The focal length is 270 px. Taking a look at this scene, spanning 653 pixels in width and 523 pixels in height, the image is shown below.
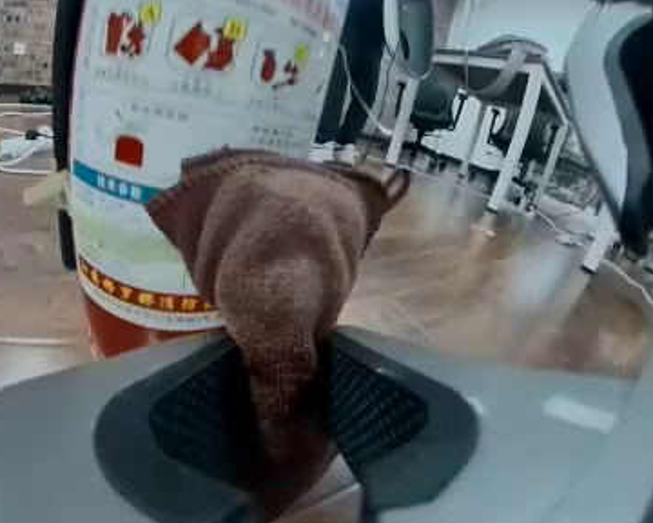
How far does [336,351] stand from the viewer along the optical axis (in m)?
0.101

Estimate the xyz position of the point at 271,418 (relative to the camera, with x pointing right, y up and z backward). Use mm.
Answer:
(-21, -65, -107)

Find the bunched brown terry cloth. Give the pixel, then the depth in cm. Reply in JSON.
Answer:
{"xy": [278, 262], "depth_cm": 9.6}

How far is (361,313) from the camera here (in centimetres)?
35.8

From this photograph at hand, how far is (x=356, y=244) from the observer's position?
4.39 inches

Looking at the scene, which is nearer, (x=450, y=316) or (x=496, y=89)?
(x=450, y=316)

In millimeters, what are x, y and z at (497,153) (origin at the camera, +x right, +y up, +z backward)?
(1688, 960, -2325)

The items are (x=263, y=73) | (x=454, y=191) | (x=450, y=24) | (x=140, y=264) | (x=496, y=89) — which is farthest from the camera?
(x=450, y=24)

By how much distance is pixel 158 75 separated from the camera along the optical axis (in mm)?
62

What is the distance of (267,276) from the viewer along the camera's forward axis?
9.5 cm

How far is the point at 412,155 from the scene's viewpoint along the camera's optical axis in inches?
90.23

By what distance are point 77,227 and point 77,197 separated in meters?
0.017

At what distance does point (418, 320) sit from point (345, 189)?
0.311m

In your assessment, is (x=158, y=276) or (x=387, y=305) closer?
(x=158, y=276)

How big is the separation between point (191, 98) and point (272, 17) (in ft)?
0.128

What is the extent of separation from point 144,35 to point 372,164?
155.5 centimetres

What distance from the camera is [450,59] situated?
113.9cm

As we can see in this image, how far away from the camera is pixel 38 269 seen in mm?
219
